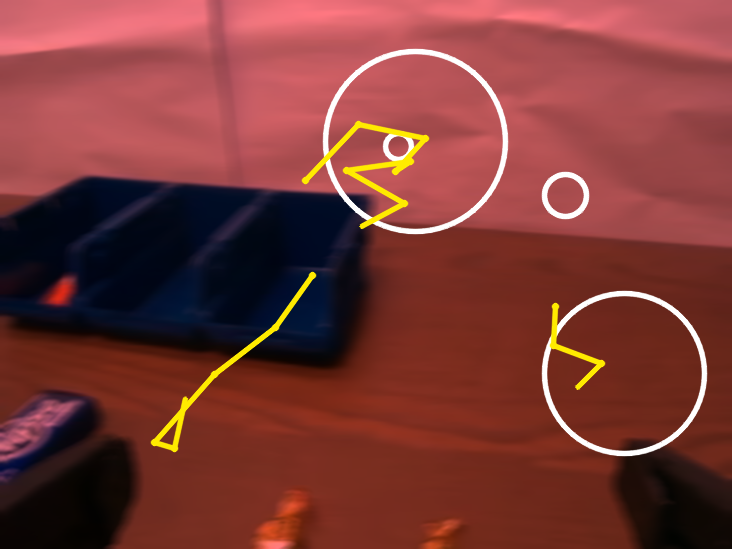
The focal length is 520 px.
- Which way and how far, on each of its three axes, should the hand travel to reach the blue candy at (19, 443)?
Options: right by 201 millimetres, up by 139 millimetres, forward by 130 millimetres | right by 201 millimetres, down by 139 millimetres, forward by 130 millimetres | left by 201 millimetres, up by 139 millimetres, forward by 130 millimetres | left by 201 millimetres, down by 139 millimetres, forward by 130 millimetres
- left by 201 millimetres, down by 139 millimetres, forward by 130 millimetres
